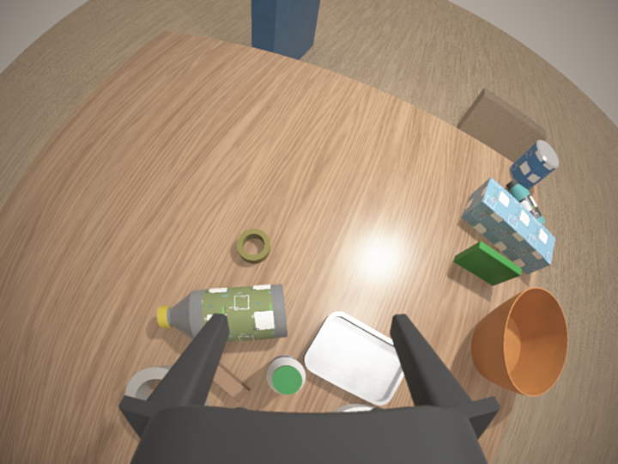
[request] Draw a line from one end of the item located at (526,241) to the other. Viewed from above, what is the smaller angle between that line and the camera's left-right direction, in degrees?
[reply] About 37°
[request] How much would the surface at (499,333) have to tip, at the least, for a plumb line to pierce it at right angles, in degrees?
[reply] About 84°
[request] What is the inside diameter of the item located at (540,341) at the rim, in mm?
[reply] About 162 mm
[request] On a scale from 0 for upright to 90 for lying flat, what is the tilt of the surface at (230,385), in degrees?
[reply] About 90°
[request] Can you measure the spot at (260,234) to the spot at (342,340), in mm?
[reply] About 190 mm
